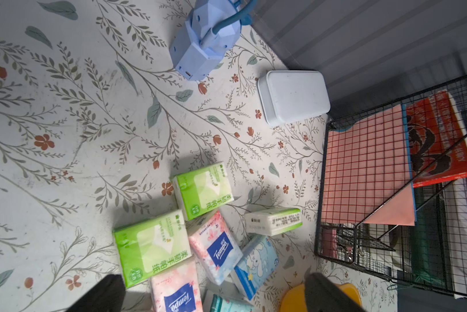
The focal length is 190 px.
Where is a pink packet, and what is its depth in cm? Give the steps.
Position in the image: (175, 290)
Edge pixels: (154, 306), (201, 299)
Size in pixels = sqrt((201 - 154)^2 + (306 - 299)^2) = 48 px
Actual size ≈ 5.1 cm
Depth = focal length * actual size / size in pixels = 190 * 5.1 / 48 = 20.2 cm
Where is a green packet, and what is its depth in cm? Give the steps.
Position in the image: (152, 242)
Edge pixels: (120, 258), (187, 238)
Size in pixels = sqrt((187 - 120)^2 + (258 - 238)^2) = 70 px
Actual size ≈ 7.0 cm
Depth = focal length * actual size / size in pixels = 190 * 7.0 / 70 = 19.0 cm
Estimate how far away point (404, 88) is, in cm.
41.7
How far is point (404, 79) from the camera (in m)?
0.400
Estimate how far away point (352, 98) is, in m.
0.477
